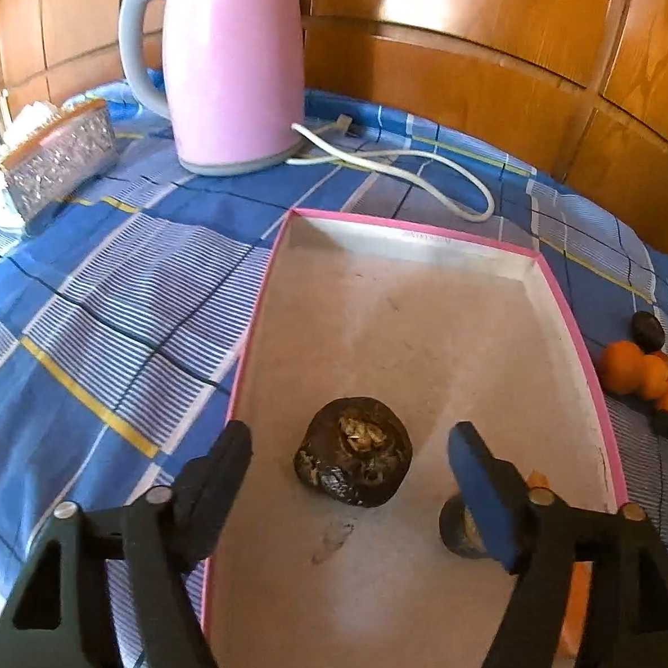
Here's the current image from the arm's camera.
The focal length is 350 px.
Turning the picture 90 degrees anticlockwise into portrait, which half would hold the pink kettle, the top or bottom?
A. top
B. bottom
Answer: B
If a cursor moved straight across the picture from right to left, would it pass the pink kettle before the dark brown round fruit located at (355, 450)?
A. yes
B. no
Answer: B
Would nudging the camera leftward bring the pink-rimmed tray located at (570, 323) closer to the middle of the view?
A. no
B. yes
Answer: A
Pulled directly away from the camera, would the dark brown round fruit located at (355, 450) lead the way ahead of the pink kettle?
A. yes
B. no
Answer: B
